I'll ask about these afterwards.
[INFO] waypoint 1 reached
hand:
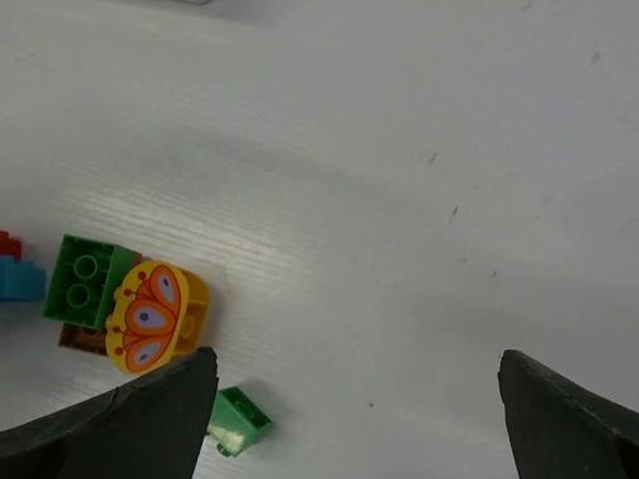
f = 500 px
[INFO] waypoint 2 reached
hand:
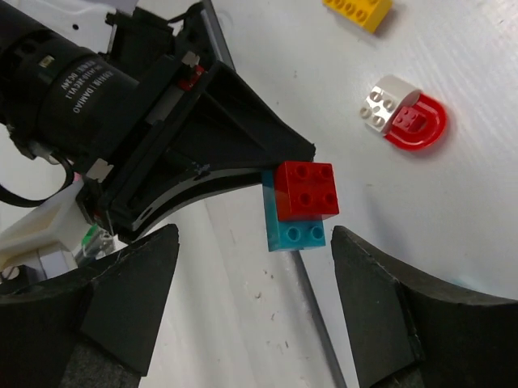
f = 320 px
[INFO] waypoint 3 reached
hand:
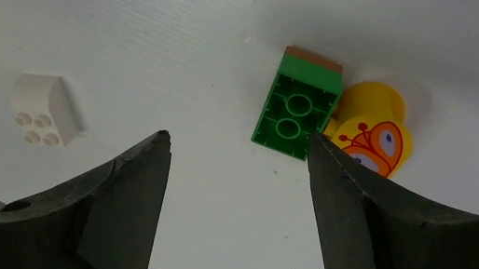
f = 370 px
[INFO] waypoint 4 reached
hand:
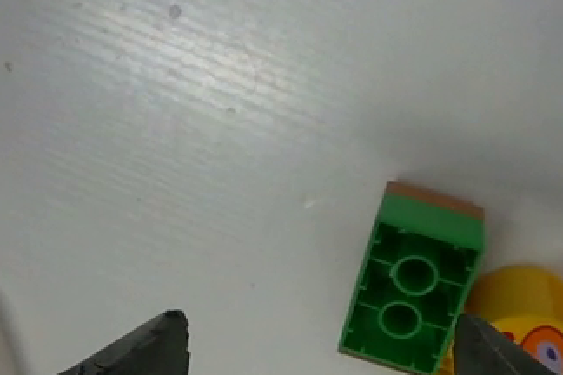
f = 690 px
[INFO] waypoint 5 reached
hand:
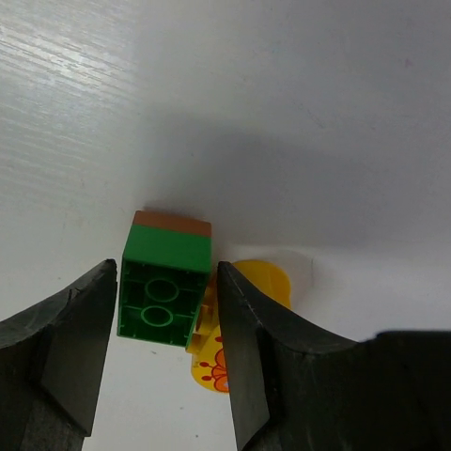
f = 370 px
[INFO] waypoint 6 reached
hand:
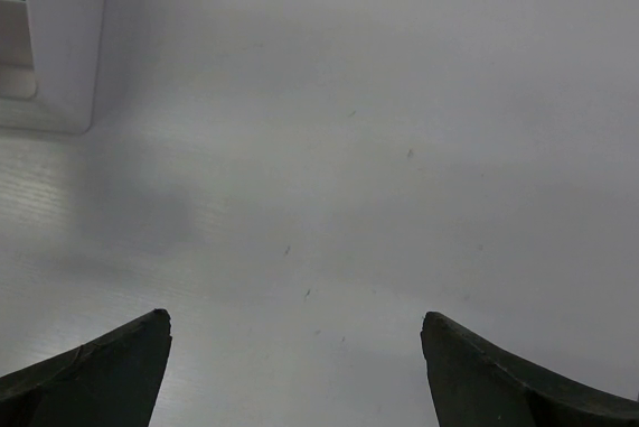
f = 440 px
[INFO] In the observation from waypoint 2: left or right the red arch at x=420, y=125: right
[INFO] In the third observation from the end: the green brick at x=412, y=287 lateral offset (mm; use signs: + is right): 25
